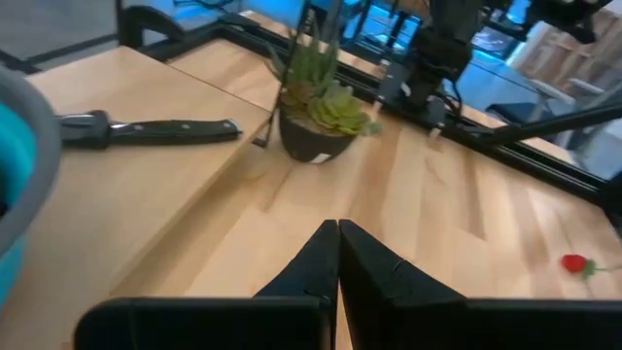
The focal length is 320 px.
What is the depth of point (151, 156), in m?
0.258
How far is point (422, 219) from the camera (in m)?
0.371
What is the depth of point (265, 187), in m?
0.335
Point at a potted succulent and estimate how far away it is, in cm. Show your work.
Location: (323, 117)
Opposite edges: (292, 55), (339, 153)
Span in pixels = sqrt((339 - 292)^2 + (153 - 55)^2) = 109 px
Physical span: about 12.1 cm
Depth = focal length * physical span / span in pixels = 320 * 12.1 / 109 = 35.5 cm
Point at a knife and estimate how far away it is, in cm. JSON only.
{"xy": [89, 130], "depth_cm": 23.9}
